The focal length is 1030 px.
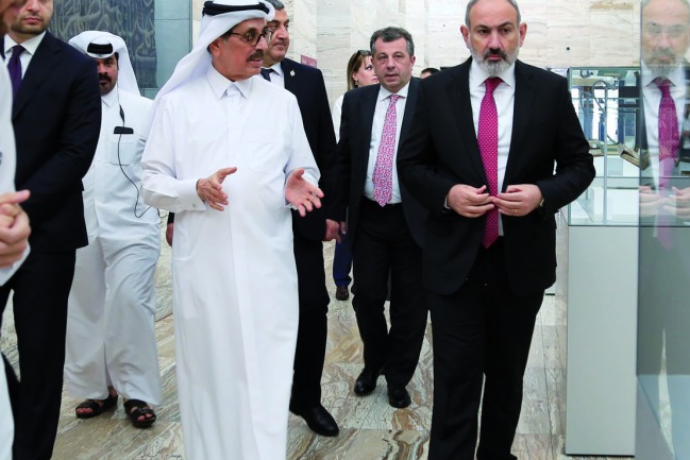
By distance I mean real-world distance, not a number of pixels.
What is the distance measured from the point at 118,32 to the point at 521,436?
3.92m

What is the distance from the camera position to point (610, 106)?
13977 millimetres

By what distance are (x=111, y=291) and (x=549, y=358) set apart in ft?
9.25

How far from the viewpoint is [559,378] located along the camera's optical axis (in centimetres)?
566

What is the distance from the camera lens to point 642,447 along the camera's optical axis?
2301 mm

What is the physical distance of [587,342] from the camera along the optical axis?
4.39 metres

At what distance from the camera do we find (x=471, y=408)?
3455 mm

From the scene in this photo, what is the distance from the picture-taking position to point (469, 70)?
3.60 metres

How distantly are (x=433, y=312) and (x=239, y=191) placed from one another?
786 millimetres

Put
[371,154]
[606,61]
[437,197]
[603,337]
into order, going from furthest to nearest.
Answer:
1. [606,61]
2. [371,154]
3. [603,337]
4. [437,197]

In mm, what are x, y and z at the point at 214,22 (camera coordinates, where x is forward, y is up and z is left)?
(3535, 712, 450)

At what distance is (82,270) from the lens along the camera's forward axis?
16.5 ft

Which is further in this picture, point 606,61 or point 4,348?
point 606,61

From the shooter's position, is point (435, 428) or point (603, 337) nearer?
point (435, 428)

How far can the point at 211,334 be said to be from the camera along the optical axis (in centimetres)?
351

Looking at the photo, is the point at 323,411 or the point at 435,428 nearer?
the point at 435,428

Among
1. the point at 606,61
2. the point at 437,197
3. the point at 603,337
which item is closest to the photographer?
the point at 437,197

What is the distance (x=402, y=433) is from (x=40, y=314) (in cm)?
180

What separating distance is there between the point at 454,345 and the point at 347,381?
2349 mm

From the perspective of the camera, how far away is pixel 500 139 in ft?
11.5

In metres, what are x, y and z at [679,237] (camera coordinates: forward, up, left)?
(2.05, -0.01, -0.67)

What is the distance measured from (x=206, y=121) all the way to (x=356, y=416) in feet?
6.57

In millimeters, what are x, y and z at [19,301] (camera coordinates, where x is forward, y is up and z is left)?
(3746, -260, 1187)
